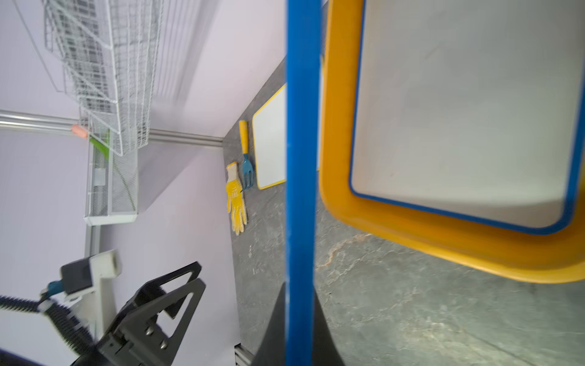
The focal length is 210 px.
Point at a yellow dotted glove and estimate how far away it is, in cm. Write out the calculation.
Location: (236, 207)
Opposite edges: (229, 165), (240, 232)
Apparent size = sqrt((240 - 229)^2 + (232 - 165)^2) = 68 px
Real size: about 22.1 cm
Distance = focal length * real size / apparent size = 210 * 22.1 / 68 = 68.2 cm
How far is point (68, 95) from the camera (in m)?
0.515
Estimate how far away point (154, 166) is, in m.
0.722
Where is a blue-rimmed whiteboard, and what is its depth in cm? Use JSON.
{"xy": [470, 128], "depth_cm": 21.0}
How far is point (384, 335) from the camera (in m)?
0.294
